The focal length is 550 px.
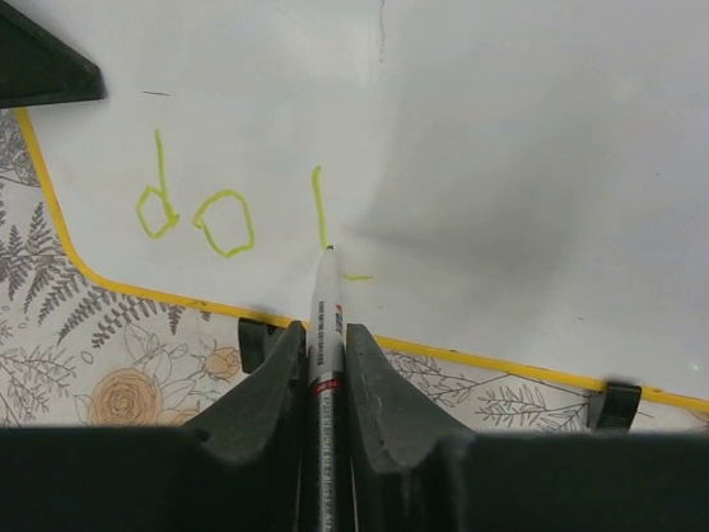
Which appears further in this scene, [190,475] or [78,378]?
[78,378]

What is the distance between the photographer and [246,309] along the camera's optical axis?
0.261 m

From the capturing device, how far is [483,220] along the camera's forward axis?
21.3 centimetres

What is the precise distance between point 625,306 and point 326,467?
0.550 feet

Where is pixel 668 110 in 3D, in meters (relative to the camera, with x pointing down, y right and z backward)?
(-0.049, 0.099, -0.176)

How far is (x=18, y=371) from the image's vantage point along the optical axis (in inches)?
11.41

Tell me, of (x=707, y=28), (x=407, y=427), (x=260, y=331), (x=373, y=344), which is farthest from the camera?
(x=260, y=331)

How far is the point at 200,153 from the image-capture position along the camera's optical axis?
0.716ft

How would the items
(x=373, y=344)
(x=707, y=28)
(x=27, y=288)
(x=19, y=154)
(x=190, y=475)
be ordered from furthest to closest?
(x=19, y=154)
(x=27, y=288)
(x=707, y=28)
(x=373, y=344)
(x=190, y=475)

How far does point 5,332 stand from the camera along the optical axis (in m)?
0.298

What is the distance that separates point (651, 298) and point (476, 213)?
0.075 metres

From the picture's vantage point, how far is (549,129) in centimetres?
18.7

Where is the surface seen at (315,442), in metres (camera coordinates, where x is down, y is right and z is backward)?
(0.032, -0.007, -0.100)

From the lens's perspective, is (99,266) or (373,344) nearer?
(373,344)

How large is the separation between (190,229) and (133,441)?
21.9 cm

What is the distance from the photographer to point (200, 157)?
21.9 cm

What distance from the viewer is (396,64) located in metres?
0.183

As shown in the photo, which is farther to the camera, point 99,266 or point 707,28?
point 99,266

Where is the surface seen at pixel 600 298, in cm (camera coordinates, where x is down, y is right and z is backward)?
(1.3, 9.7, -22.1)

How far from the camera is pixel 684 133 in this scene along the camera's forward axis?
7.06 inches

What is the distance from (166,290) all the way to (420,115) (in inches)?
5.96

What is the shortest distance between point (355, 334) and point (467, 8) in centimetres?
10.7

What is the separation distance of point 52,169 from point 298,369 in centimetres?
19.2
